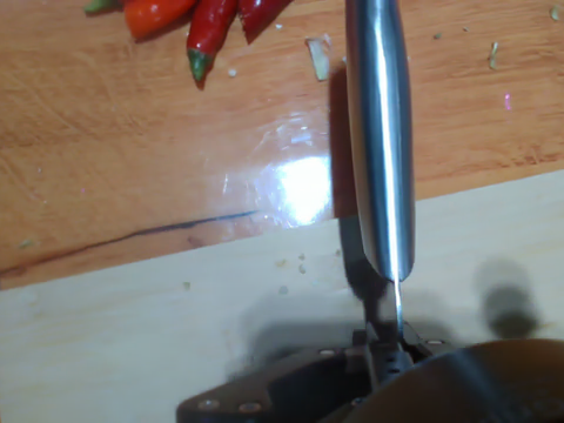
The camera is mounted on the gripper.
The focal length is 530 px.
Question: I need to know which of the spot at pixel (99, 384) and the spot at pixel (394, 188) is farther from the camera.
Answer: the spot at pixel (99, 384)

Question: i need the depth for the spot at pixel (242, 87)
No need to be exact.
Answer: 29 cm

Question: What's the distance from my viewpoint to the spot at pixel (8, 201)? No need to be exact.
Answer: 29 cm

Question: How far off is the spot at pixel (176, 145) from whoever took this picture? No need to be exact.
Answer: 29 cm

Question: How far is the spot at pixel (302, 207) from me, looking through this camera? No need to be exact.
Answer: 29 cm

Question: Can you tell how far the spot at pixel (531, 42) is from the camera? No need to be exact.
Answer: 29 cm

